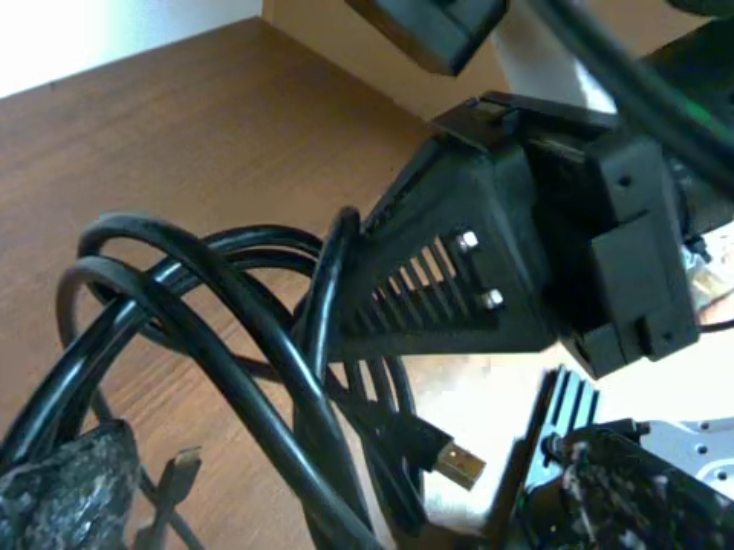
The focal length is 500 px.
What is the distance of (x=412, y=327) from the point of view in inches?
6.16

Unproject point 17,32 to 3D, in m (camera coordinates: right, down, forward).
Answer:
(-0.407, -0.283, 0.576)

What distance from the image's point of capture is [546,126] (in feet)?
0.42

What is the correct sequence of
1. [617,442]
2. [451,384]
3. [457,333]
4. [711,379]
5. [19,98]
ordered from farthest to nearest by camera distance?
[711,379] > [19,98] > [451,384] > [457,333] > [617,442]

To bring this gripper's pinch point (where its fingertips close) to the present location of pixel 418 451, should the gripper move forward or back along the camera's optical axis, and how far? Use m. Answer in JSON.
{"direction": "forward", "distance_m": 0.052}

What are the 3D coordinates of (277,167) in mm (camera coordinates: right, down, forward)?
(-124, -149, 689)

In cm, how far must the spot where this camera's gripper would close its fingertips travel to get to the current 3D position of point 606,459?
4.4

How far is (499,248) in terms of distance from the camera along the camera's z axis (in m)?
0.14

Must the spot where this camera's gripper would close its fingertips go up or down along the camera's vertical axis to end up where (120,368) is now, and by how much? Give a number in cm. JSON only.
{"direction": "down", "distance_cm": 5.1}

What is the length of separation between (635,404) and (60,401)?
0.67 meters

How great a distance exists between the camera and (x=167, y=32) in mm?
773

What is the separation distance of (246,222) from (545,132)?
1.700 ft

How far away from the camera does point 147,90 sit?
0.70m

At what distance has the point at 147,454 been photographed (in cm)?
41.0

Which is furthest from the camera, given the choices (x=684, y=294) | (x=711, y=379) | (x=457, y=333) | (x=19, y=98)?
(x=711, y=379)

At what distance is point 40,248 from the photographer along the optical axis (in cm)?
49.5

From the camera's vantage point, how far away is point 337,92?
2.841ft

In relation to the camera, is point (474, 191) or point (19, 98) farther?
point (19, 98)

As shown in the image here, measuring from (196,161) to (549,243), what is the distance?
0.59m

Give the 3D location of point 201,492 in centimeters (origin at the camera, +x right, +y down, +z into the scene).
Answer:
(-13.6, 17.9, 40.5)

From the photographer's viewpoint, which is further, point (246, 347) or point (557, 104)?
point (246, 347)

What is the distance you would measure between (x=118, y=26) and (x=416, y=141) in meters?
0.48

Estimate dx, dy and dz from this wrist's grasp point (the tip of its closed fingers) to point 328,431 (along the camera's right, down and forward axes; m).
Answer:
(-0.008, -0.001, 0.008)

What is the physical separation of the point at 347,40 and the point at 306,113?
0.21 m

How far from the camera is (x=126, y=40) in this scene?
0.71 m

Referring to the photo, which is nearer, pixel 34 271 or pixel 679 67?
pixel 679 67

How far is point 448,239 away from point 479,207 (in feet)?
0.04
